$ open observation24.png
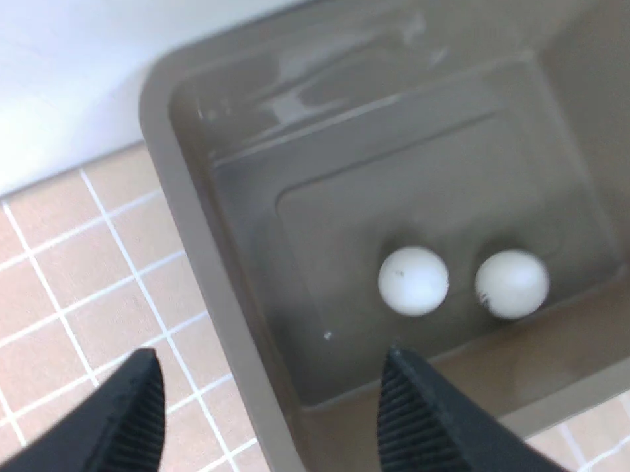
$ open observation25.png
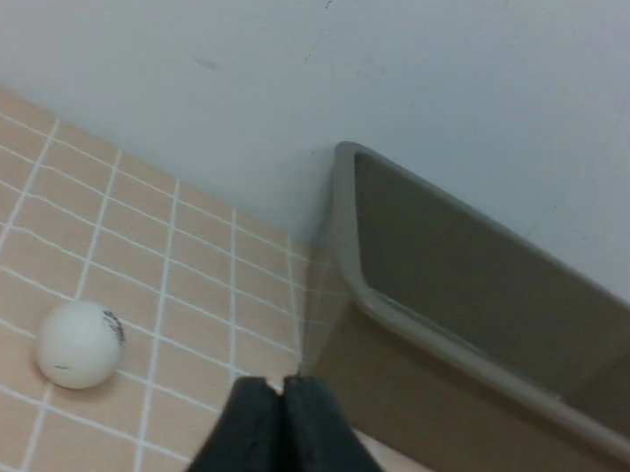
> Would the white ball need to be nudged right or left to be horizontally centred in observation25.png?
Right.
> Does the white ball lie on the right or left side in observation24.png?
Right.
